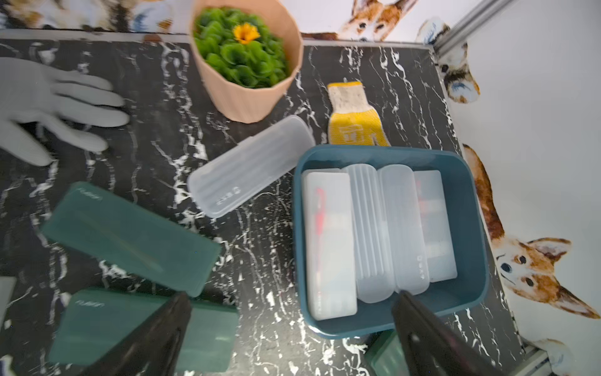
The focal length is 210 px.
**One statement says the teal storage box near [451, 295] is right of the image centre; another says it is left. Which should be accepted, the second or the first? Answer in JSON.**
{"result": "the first"}

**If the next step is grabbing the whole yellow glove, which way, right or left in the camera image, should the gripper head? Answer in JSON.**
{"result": "right"}

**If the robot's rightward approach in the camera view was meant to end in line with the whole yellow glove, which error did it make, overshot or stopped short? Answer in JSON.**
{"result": "stopped short"}

